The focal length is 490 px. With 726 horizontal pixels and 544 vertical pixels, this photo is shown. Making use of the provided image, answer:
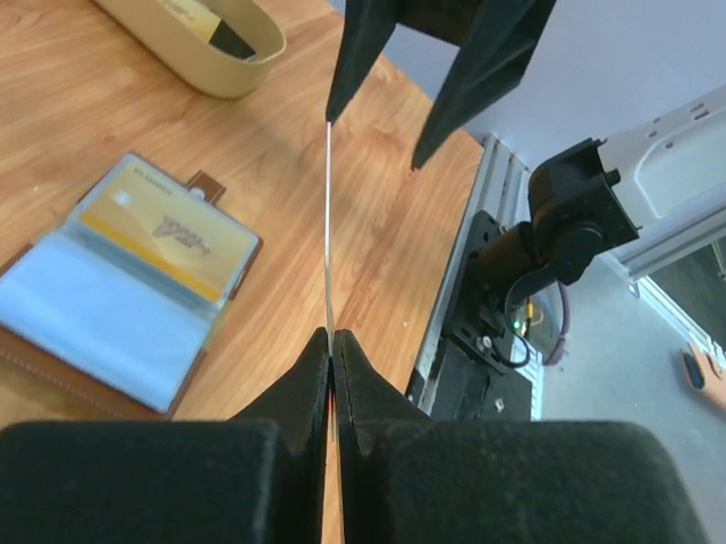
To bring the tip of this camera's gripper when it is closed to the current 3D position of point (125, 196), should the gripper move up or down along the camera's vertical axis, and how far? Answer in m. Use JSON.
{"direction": "up", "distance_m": 0.063}

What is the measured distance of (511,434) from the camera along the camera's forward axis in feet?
0.112

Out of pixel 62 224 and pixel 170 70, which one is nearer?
pixel 62 224

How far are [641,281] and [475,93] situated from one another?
2.104ft

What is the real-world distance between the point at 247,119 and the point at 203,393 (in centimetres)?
23.6

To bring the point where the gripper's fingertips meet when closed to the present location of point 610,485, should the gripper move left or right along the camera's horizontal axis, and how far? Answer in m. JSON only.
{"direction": "right", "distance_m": 0.024}

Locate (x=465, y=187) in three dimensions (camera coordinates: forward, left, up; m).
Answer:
(0.569, -0.116, 0.096)

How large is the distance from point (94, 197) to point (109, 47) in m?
0.154

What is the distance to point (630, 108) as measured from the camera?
25.50 inches

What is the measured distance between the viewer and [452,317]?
41.4cm

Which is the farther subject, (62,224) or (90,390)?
(62,224)

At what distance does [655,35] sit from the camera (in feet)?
1.939

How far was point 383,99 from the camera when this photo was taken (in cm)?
56.0

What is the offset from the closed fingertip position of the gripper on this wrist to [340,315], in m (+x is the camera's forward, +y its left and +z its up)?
(0.200, 0.008, -0.011)

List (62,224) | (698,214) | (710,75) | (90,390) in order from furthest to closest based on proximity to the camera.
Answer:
(698,214) > (710,75) > (62,224) > (90,390)

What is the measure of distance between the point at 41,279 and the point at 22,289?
1.0 cm

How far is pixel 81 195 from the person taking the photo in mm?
273

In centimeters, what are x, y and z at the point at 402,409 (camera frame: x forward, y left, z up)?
(8.5, -0.7, -2.4)

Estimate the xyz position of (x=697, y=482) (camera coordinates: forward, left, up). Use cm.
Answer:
(54.1, -36.1, -22.8)

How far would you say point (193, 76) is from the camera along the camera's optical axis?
363mm

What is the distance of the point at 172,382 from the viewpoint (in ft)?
0.772

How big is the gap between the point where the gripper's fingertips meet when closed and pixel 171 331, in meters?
0.138

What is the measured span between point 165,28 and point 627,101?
22.38 inches

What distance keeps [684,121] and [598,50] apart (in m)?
0.321

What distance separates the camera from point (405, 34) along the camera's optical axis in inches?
25.97

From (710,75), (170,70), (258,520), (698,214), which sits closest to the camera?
(258,520)
